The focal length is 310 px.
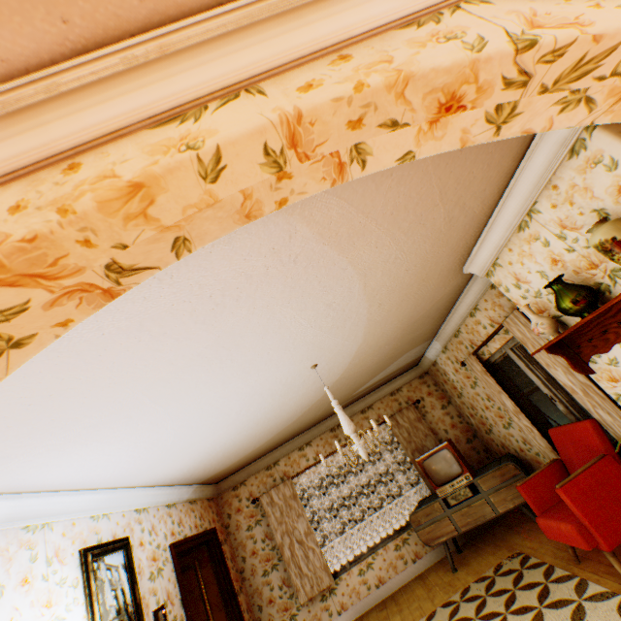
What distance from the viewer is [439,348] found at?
618 centimetres

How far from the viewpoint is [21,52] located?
2.68 ft

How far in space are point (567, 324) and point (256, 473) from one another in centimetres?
630

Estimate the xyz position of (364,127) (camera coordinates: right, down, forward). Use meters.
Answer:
(0.16, -0.56, 0.95)

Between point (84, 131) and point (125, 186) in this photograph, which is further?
point (84, 131)

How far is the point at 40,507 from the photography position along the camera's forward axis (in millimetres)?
2850

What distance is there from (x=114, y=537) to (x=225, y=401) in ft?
6.89

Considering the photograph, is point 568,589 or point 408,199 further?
point 568,589

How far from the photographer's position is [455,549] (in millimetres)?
5762

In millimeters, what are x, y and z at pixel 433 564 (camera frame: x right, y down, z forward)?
(2268, 4689, 5738)

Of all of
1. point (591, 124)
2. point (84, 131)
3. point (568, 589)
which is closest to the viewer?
point (84, 131)

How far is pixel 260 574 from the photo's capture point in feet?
19.6

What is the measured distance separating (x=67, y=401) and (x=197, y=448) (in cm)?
250

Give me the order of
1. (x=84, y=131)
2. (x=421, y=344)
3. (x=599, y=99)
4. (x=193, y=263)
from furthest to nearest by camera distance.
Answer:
(x=421, y=344) → (x=193, y=263) → (x=599, y=99) → (x=84, y=131)

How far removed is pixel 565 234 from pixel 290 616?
289 inches

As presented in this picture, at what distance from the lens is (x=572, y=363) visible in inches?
116

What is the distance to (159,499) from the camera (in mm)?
4633

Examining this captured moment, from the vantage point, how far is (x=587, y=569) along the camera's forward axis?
333cm

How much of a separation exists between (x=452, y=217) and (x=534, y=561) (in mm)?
4535

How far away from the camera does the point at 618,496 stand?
306cm

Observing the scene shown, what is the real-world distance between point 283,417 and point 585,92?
16.5ft

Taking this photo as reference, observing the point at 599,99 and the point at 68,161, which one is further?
the point at 599,99

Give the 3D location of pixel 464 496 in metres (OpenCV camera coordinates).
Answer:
(2.54, 3.07, 5.12)
